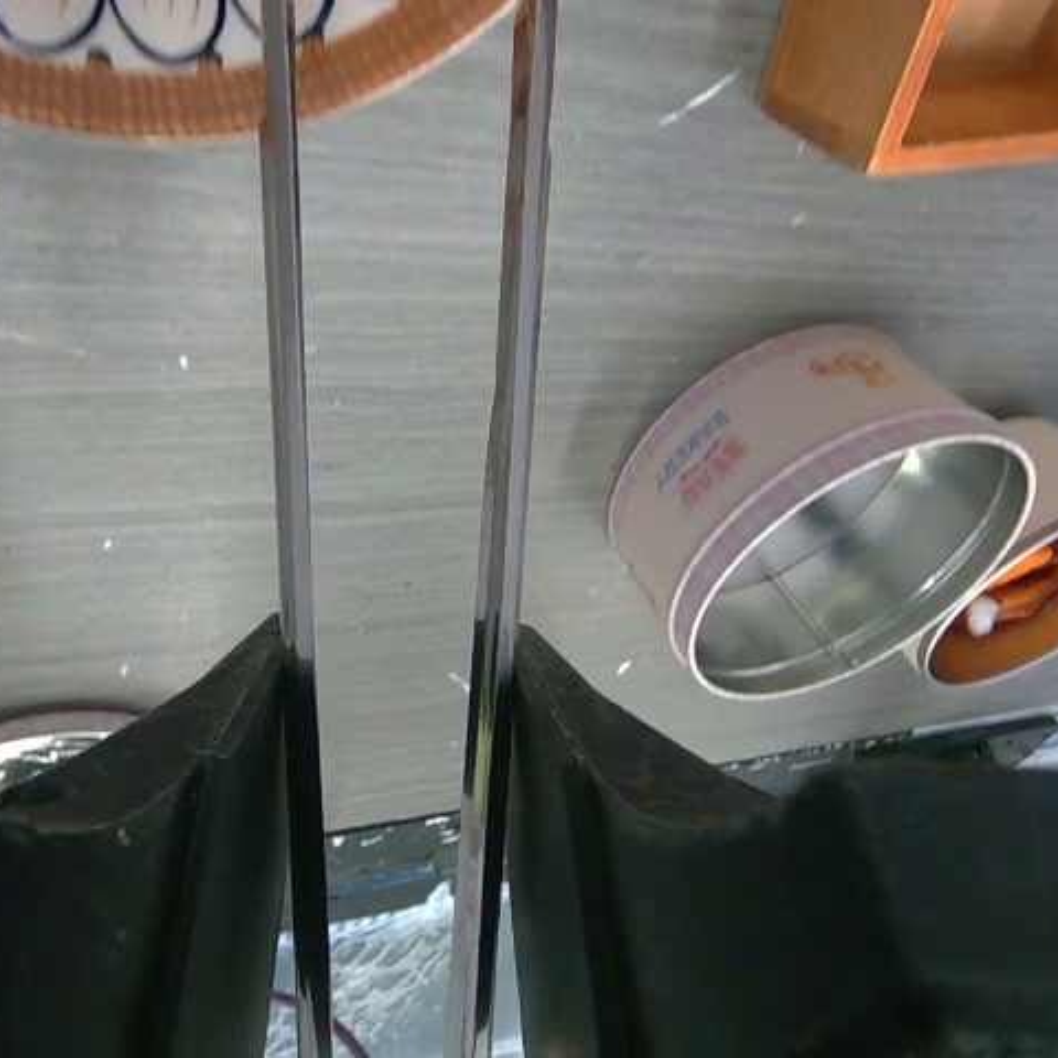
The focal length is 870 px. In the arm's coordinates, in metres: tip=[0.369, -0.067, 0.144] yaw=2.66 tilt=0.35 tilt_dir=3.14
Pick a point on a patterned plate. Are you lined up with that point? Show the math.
Patterned plate: pixel (106, 67)
Spot straight below the gripper: (260, 301)
Error right in the picture ≈ -0.029 m
Error up in the picture ≈ 0.068 m
Picture right, in the arm's axes = (cos(yaw), sin(yaw)) = (cos(2.66), sin(2.66)) = (-0.886, 0.463)
Picture up, in the arm's axes = (-sin(yaw), cos(yaw)) = (-0.463, -0.886)
Move = error right × picture right + error up × picture up = -0.029 × (-0.886, 0.463) + 0.068 × (-0.463, -0.886) = (-0.006, -0.074) m
Target = tip + move = (0.369, -0.067) + (-0.006, -0.074) = (0.363, -0.141) m
Distance to move = √((-0.006)² + (-0.074)²) = 0.074 m
Lined up (within 0.02 m)? 0.074 ≥ 0.02, so no
